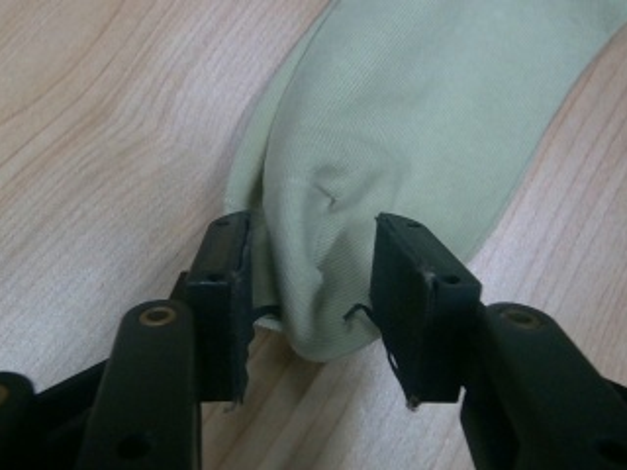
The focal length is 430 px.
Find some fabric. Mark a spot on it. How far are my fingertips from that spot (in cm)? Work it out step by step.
Where the fingertips would meet: pixel (310, 263), depth ≈ 11.4 cm
Fabric: pixel (420, 85), depth ≈ 11.4 cm
Ahead = object depth − fingertip depth = 11.4 − 11.4 = 0.0 cm
Right of the fingertips ≈ 3.0 cm
Down from the fingertips ≈ -4.8 cm
Straight-line distance = √(ahead² + right² + down²) = √(0.0² + 3.0² + (-4.8)²) = 5.7 cm
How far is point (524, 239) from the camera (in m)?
0.125
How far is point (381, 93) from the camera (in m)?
0.110
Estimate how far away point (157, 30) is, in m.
0.134
